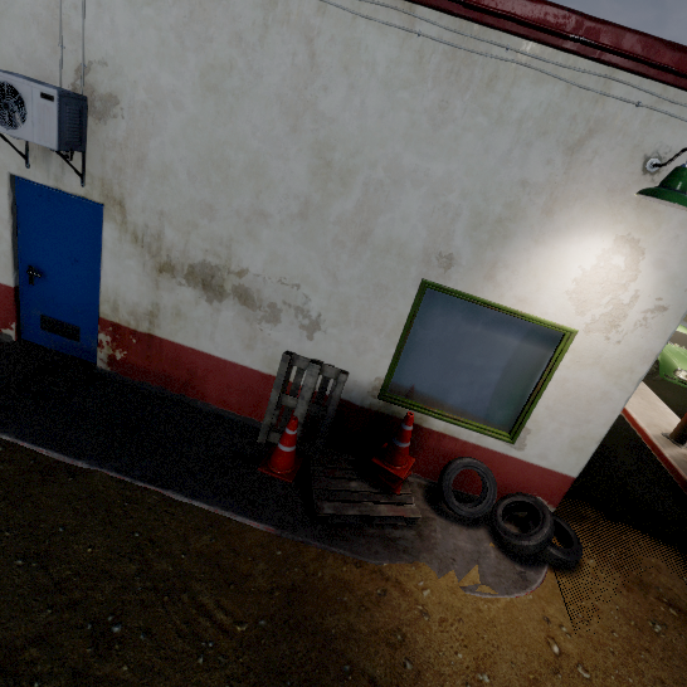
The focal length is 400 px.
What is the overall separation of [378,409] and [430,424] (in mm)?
672

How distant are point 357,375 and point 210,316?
1897 millimetres

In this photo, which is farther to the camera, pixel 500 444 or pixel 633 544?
pixel 633 544

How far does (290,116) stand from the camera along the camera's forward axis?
3.82 metres

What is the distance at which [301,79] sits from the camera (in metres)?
3.67

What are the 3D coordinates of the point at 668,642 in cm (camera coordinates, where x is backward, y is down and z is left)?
(-416, 306, -335)

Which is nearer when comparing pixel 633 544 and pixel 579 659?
pixel 579 659

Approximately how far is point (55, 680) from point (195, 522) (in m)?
1.36

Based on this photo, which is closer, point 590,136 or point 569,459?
point 590,136

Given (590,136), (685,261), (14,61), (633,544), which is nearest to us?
(590,136)

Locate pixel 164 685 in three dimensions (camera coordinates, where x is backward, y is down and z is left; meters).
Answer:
(-2.92, 2.29, 1.20)

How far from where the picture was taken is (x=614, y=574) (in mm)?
4805

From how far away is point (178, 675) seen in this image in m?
2.98

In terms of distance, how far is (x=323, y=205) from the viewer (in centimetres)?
411

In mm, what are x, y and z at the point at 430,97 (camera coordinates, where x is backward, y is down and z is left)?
(-3530, -2259, -806)

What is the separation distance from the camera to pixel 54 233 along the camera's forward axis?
488 centimetres

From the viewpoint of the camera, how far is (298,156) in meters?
3.95

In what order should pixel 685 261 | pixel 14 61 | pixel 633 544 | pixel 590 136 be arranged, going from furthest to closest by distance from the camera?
pixel 633 544 > pixel 14 61 > pixel 685 261 > pixel 590 136

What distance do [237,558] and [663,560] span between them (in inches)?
213

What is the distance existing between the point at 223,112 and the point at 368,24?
159 cm

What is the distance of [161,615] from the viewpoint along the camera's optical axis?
3.27 m

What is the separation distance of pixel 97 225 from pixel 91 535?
10.7 feet

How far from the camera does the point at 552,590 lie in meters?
4.40
